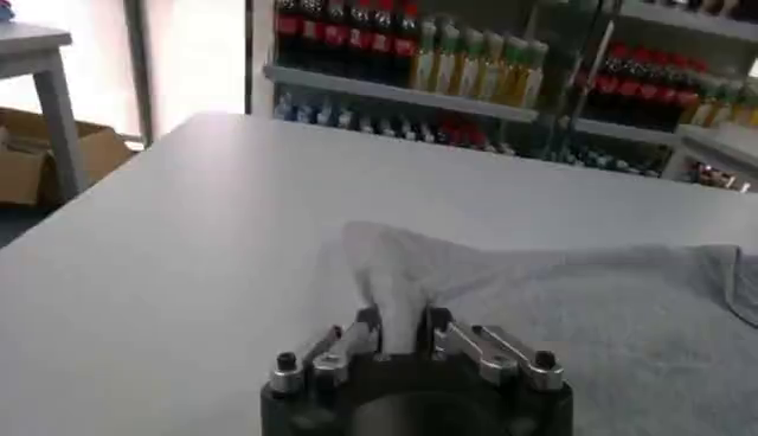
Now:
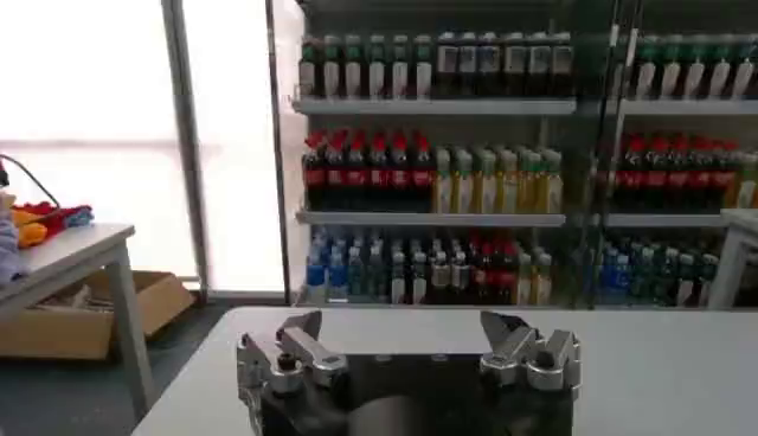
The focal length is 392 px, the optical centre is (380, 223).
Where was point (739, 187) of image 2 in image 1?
[696, 110]
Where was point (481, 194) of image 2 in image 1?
[461, 76]
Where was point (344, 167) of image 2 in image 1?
[321, 20]
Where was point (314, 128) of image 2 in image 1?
out of view
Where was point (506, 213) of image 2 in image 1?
[481, 101]
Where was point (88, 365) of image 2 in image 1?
[13, 210]
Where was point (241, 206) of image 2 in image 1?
[194, 61]
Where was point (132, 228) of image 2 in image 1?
[66, 35]
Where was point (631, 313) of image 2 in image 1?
[603, 172]
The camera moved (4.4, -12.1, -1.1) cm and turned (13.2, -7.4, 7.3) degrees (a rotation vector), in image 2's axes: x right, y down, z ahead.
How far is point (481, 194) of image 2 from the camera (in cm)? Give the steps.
Match in image 1: (461, 76)
Lens distortion: small
Without the rotation = (461, 76) rotated by (-13.2, 7.4, -7.3) degrees = (496, 157)
Disparity in y = 157 - 194 = -37 px
Pixels from centre = 157 - 223 = -66 px
Depth = (focal length × move down - pixels from centre × move ahead) / disparity = (392 × (-12.1) - (-66) × (-1.1)) / (-37) = (-4743.2 - 72.6) / (-37) = -4815.8 / (-37) = 130.2 cm
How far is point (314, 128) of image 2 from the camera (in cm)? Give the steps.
Match in image 1: out of view, so can't triangulate
Depth by eye ≈ 155.3 cm
